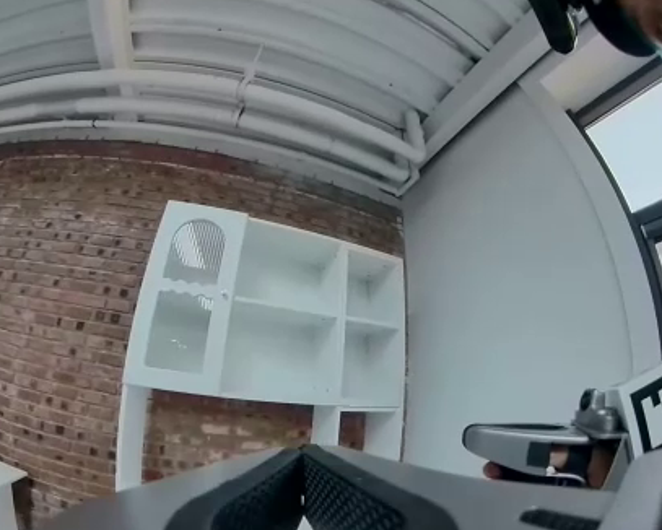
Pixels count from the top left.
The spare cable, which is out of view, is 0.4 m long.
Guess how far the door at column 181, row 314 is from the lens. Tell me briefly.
Somewhere near 667 millimetres.
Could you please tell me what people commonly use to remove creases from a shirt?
An iron.
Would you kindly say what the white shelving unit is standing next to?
The white shelving unit is next to a brick wall.
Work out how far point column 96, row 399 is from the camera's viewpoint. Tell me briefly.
That's 616 millimetres.
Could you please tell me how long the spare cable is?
The spare cable is 0.4 m long.
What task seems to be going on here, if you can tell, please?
Unclear; perhaps handling a gripper near a cabinet.
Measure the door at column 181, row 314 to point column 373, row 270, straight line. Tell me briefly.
Roughly 845 millimetres in a straight line.
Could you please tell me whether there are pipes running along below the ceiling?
Yes, there are.
